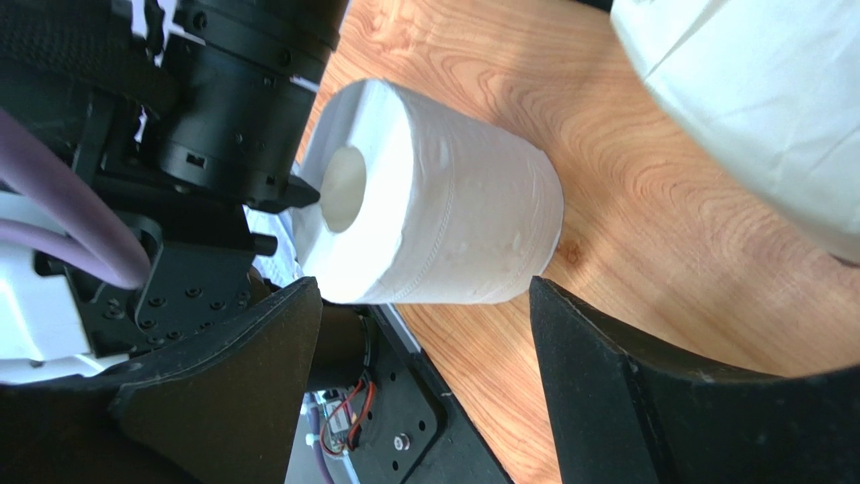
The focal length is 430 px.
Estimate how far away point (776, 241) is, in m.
0.155
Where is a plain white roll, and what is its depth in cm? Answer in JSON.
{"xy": [431, 226], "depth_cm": 16.6}
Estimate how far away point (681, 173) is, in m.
0.181
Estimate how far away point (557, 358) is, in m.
0.116
